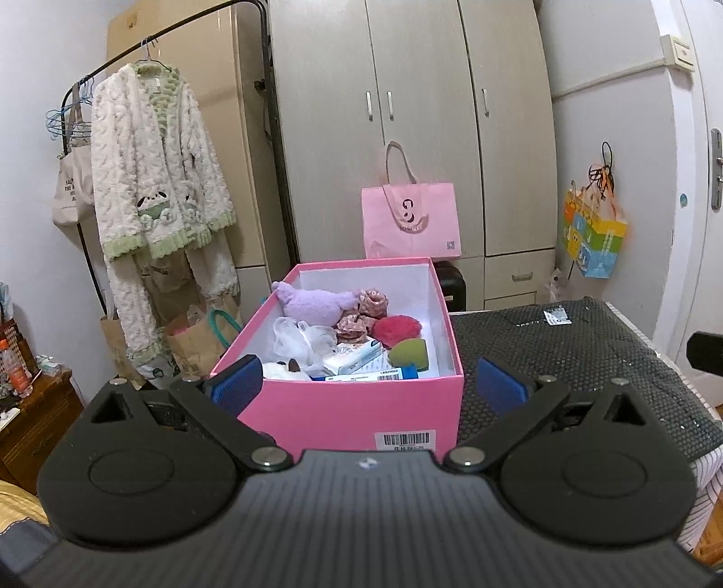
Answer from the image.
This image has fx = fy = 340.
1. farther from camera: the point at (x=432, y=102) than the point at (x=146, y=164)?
yes
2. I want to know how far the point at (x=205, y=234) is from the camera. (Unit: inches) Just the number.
42.8
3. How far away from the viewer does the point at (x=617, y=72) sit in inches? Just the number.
25.3
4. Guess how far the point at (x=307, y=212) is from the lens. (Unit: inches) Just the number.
46.1
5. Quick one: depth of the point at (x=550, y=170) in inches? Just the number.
45.3
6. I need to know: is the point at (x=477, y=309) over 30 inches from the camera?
yes
